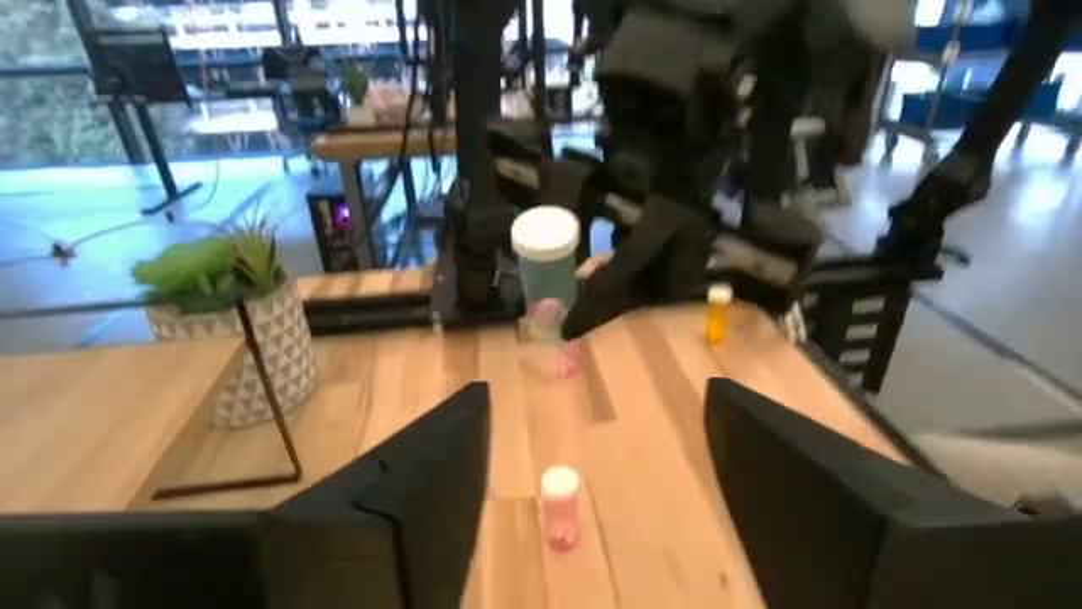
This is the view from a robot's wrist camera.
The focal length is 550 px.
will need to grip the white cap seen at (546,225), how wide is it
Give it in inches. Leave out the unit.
1.1
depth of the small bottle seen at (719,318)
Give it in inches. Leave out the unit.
25.4
